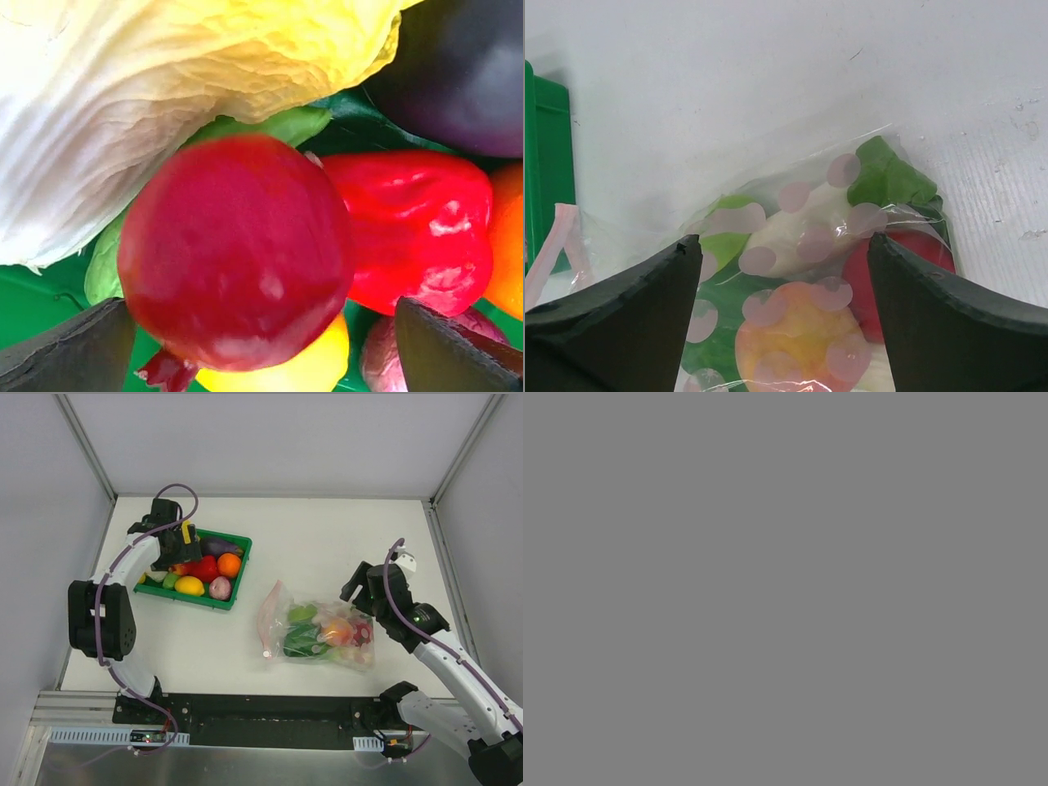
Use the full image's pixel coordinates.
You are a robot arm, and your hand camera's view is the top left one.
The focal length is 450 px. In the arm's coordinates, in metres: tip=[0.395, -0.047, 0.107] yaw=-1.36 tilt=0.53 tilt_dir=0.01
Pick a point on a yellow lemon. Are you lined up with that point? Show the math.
Yellow lemon: at (289, 378)
Where the gripper would land: (257, 309)
Offset right in the picture ≈ 0.017 m
Offset up in the picture ≈ -0.050 m
Picture right, in the arm's axes = (cos(yaw), sin(yaw)) = (cos(-1.36), sin(-1.36)) = (0.209, -0.978)
Picture up, in the arm's axes = (-sin(yaw), cos(yaw)) = (0.978, 0.209)
Move = offset right × picture right + offset up × picture up = 0.017 × (0.209, -0.978) + (-0.050) × (0.978, 0.209) = (-0.045, -0.027) m
New position = tip + move = (0.395, -0.047) + (-0.045, -0.027) = (0.350, -0.074) m
Distance to move = √((-0.045)² + (-0.027)²) = 0.052 m
Lined up (within 0.02 m)? 0.052 ≥ 0.02, so no
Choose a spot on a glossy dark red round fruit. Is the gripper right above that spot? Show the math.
Glossy dark red round fruit: at (237, 248)
Where the gripper would land: (257, 309)
Offset right in the picture ≈ -0.007 m
Offset up in the picture ≈ 0.029 m
Picture right, in the arm's axes = (cos(yaw), sin(yaw)) = (cos(-1.36), sin(-1.36)) = (0.209, -0.978)
Picture up, in the arm's axes = (-sin(yaw), cos(yaw)) = (0.978, 0.209)
Move = offset right × picture right + offset up × picture up = -0.007 × (0.209, -0.978) + 0.029 × (0.978, 0.209) = (0.027, 0.013) m
New position = tip + move = (0.395, -0.047) + (0.027, 0.013) = (0.422, -0.034) m
Distance to move = √(0.027² + 0.013²) = 0.030 m
Lined up (within 0.02 m)? 0.030 ≥ 0.02, so no
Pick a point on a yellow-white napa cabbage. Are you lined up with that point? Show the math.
Yellow-white napa cabbage: at (113, 104)
Where the gripper would land: (257, 309)
Offset right in the picture ≈ -0.041 m
Offset up in the picture ≈ 0.064 m
Picture right, in the arm's axes = (cos(yaw), sin(yaw)) = (cos(-1.36), sin(-1.36)) = (0.209, -0.978)
Picture up, in the arm's axes = (-sin(yaw), cos(yaw)) = (0.978, 0.209)
Move = offset right × picture right + offset up × picture up = -0.041 × (0.209, -0.978) + 0.064 × (0.978, 0.209) = (0.054, 0.053) m
New position = tip + move = (0.395, -0.047) + (0.054, 0.053) = (0.449, 0.006) m
Distance to move = √(0.054² + 0.053²) = 0.076 m
Lined up (within 0.02 m)? 0.076 ≥ 0.02, so no
